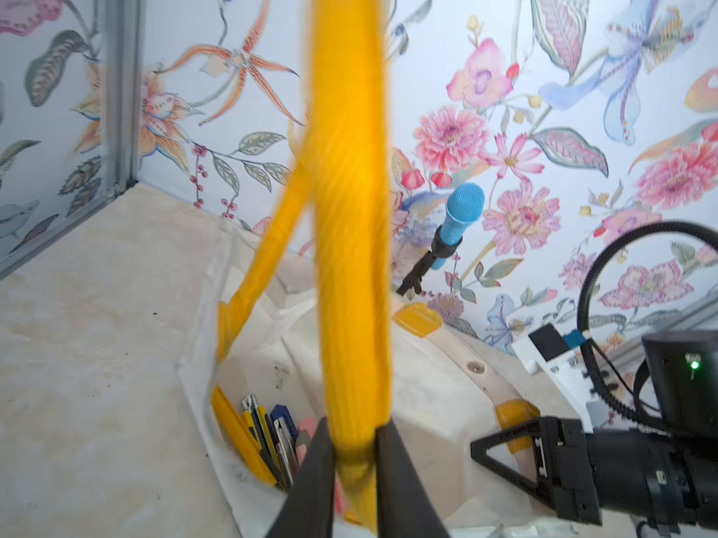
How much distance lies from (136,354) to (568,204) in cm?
72.7

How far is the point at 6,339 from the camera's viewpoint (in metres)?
0.325

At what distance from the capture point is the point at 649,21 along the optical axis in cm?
40.5

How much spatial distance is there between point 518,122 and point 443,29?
180mm

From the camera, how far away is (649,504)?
21.1cm

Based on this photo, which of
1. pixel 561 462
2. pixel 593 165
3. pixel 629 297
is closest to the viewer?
pixel 561 462

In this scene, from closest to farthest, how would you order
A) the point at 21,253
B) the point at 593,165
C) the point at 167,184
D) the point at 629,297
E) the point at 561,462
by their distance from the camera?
the point at 561,462 → the point at 21,253 → the point at 593,165 → the point at 167,184 → the point at 629,297

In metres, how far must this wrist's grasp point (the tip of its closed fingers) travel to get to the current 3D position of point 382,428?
0.014

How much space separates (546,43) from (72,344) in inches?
28.21

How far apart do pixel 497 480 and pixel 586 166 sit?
1.646 feet

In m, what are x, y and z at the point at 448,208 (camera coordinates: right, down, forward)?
(0.122, -0.079, 0.414)

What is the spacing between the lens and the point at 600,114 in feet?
1.557

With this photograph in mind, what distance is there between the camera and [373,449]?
8.6cm

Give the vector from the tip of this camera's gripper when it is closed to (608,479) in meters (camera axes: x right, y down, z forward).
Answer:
(0.182, 0.094, 0.127)

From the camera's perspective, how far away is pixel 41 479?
0.276m

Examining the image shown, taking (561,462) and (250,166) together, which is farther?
(250,166)

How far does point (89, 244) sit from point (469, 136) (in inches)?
23.93

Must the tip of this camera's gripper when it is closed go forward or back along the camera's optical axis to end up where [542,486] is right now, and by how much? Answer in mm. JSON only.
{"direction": "forward", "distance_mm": 152}

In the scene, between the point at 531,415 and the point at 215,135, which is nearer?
the point at 531,415

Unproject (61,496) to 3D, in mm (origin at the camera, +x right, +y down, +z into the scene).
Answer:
(-270, 193, 276)

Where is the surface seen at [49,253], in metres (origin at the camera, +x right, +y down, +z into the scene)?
(-0.417, -0.020, 0.402)

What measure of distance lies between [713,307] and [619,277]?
0.211 meters

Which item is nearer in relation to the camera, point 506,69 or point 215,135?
point 506,69

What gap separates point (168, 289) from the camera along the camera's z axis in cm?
45.3

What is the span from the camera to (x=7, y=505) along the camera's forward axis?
258 millimetres

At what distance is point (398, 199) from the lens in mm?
578

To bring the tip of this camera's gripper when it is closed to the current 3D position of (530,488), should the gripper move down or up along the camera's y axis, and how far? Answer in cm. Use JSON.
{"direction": "down", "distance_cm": 12.2}
